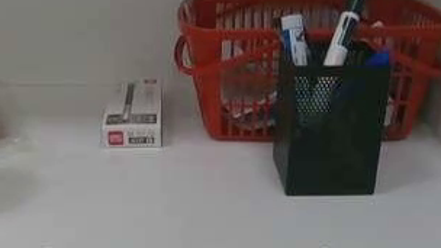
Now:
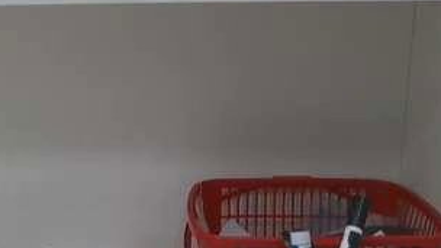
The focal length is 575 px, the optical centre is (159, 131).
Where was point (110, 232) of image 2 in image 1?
[102, 57]
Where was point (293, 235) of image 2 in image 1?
[284, 20]
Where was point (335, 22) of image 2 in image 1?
out of view
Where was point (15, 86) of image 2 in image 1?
out of view
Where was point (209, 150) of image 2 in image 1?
out of view
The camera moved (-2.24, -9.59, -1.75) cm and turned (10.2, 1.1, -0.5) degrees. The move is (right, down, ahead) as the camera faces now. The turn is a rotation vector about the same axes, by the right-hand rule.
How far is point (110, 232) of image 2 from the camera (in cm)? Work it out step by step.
In image 1: (102, 57)
Lens distortion: small
Corrected for the turn = (102, 57) rotated by (-10.2, -1.1, 0.5) degrees = (91, 159)
Parallax in y = 159 - 232 = -73 px
Pixels from centre = 159 - 131 = 28 px
Depth = (focal length * move down - pixels from centre * move ahead) / parallax = (575 * (-9.59) - 28 * (-1.75)) / (-73) = (-5514.25 - (-49)) / (-73) = -5465.25 / (-73) = 74.9 cm
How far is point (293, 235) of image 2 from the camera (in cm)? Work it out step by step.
In image 1: (284, 20)
Lens distortion: small
Corrected for the turn = (284, 20) rotated by (-10.2, -1.1, 0.5) degrees = (271, 125)
Parallax in y = 125 - 235 = -110 px
Pixels from centre = 125 - 131 = -6 px
Depth = (focal length * move down - pixels from centre * move ahead) / parallax = (575 * (-9.59) - (-6) * (-1.75)) / (-110) = (-5514.25 - 10.5) / (-110) = -5524.75 / (-110) = 50.2 cm
